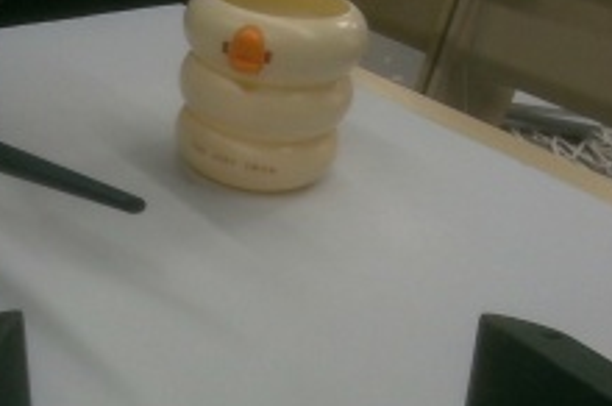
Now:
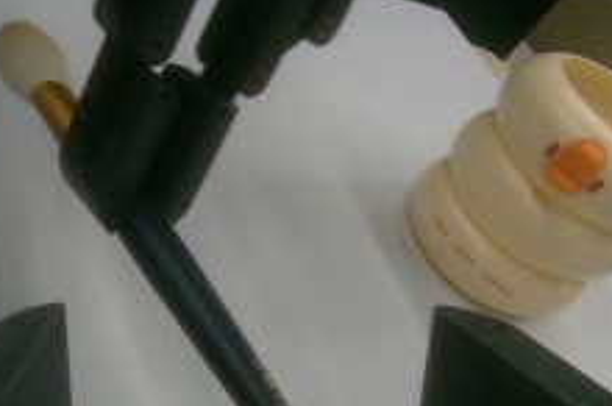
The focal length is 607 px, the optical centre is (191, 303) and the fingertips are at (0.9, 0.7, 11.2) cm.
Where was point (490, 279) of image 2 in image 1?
[252, 167]
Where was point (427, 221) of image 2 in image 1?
[190, 150]
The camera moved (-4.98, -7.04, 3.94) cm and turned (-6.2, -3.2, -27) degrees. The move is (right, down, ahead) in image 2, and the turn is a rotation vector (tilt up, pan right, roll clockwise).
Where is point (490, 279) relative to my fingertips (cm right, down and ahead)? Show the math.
In image 1: (252, 167)
Lens distortion: small
Without the rotation = (252, 167) rotated by (6.2, 3.2, 27) degrees = (360, 150)
Shift in x = 360 - 490 = -130 px
Pixels from centre = 360 - 191 = 169 px
Depth = (focal length * move right - pixels from centre * move ahead) / shift = (607 * (-4.98) - 169 * 3.94) / (-130) = (-3022.86 - 665.86) / (-130) = -3688.72 / (-130) = 28.4 cm
Right of the camera = (x - centre x) * depth / focal length = (490 - 191) * 28.4 / 607 = 14.0 cm
Down from the camera = (y - centre y) * depth / focal length = (279 - 303) * 28.4 / 607 = -1.1 cm
Offset = (right, down, depth) - fingertips = (14.0, -1.1, 28.4) - (0.9, 0.7, 11.2) = (13.1, -1.8, 17.2) cm
Between the fingers? no
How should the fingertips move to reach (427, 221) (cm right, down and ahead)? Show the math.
In image 1: (190, 150)
Lens distortion: small
Without the rotation = (190, 150) rotated by (6.2, 3.2, 27) degrees = (311, 105)
Shift in x = 311 - 427 = -116 px
Pixels from centre = 311 - 191 = 120 px
Depth = (focal length * move right - pixels from centre * move ahead) / shift = (607 * (-4.98) - 120 * 3.94) / (-116) = (-3022.86 - 472.8) / (-116) = -3495.66 / (-116) = 30.1 cm
Right of the camera = (x - centre x) * depth / focal length = (427 - 191) * 30.1 / 607 = 11.7 cm
Down from the camera = (y - centre y) * depth / focal length = (221 - 303) * 30.1 / 607 = -4.1 cm
Offset = (right, down, depth) - fingertips = (11.7, -4.1, 30.1) - (0.9, 0.7, 11.2) = (10.8, -4.8, 18.9) cm
Between the fingers? no
